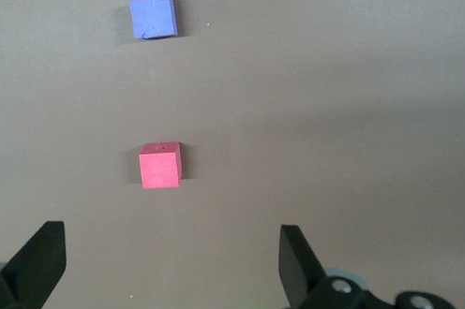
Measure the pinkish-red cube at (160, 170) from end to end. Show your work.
Real span: about 7.3 cm
Edge pixels: (158, 143), (162, 187)
Span in pixels = sqrt((162 - 158)^2 + (187 - 143)^2) = 44 px
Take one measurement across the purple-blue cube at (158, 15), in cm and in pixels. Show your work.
Real span: about 6.4 cm
Edge pixels: (132, 19), (174, 14)
Span in pixels = sqrt((174 - 132)^2 + (19 - 14)^2) = 42 px
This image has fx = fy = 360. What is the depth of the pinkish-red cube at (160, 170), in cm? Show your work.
Depth = focal length * real span / span in pixels = 360 * 7.3 / 44 = 59.7 cm
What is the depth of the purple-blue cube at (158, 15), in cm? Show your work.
Depth = focal length * real span / span in pixels = 360 * 6.4 / 42 = 54.9 cm
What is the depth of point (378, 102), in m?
0.608
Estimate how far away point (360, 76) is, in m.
0.602
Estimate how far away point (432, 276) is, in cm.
66.0
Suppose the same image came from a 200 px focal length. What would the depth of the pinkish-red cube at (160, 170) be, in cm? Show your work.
Depth = focal length * real span / span in pixels = 200 * 7.3 / 44 = 33.2 cm
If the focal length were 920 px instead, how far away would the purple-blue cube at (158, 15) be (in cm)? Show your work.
Depth = focal length * real span / span in pixels = 920 * 6.4 / 42 = 140.2 cm
